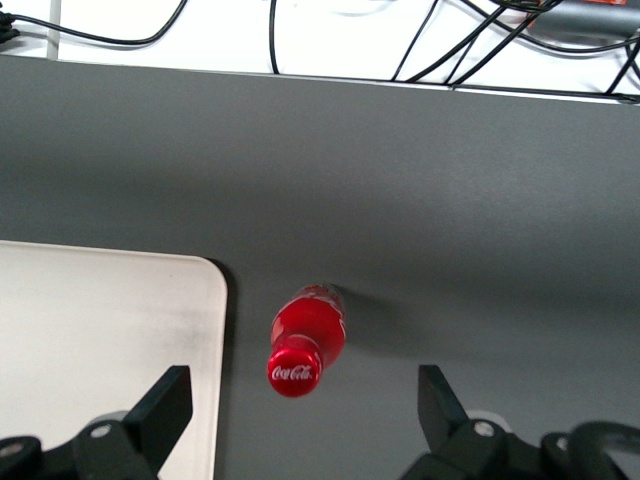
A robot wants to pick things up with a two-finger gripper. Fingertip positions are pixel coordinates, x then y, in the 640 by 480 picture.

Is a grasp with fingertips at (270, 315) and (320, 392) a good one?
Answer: Yes

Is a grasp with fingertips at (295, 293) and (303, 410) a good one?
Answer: Yes

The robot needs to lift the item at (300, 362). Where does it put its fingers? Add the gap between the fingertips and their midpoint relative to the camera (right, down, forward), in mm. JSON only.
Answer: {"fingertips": [[260, 330], [344, 354]], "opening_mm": 50, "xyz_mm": [-13, 58, 220]}

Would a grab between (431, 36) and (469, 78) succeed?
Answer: Yes

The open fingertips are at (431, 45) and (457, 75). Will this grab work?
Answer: Yes

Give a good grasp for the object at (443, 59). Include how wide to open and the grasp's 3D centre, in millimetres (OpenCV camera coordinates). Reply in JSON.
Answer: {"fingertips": [[447, 41], [465, 64]], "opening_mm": 29, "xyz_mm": [125, -179, 364]}

